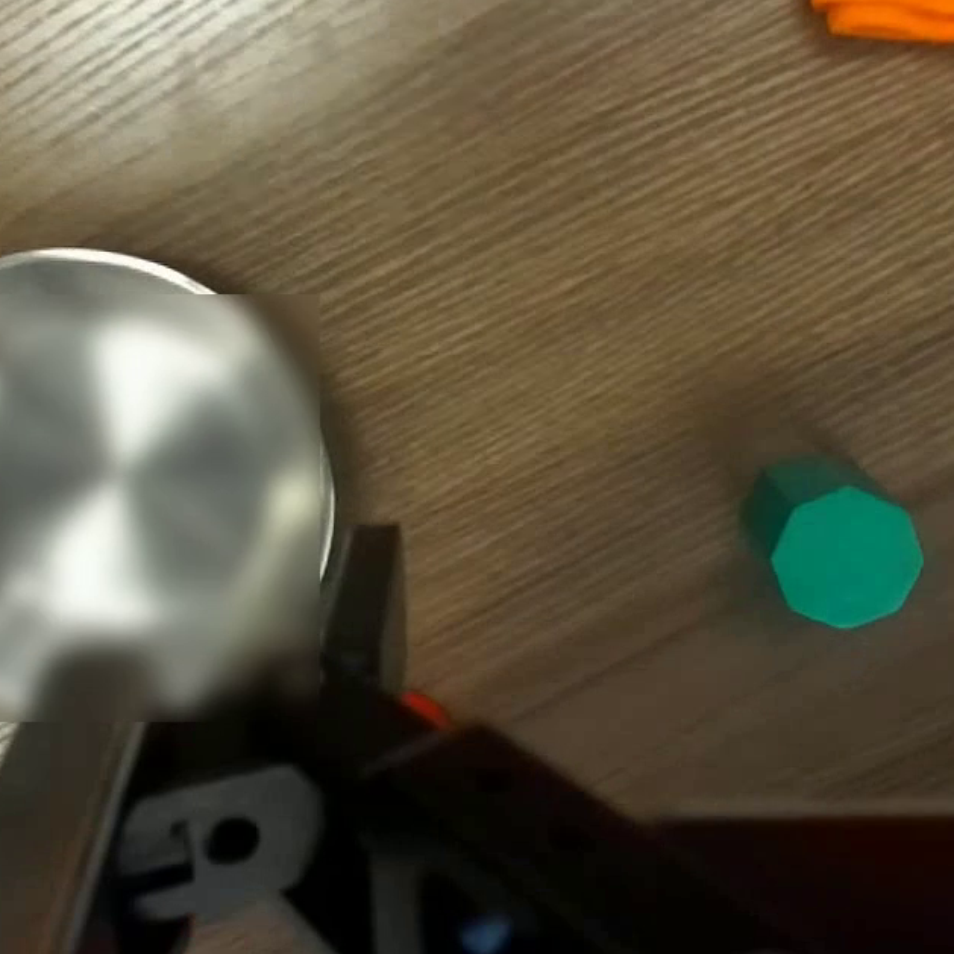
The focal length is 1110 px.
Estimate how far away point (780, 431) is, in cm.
33.0
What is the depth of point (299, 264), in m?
0.319
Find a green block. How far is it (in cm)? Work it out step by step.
Position in the image: (831, 533)
Edge pixels: (789, 459), (881, 616)
Size in pixels = √((881 − 789)² + (616 − 459)²) = 182 px
Real size ≈ 5.1 cm
Depth = focal length × real size ÷ size in pixels = 1110 × 5.1 ÷ 182 = 31.1 cm
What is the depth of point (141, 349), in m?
0.320
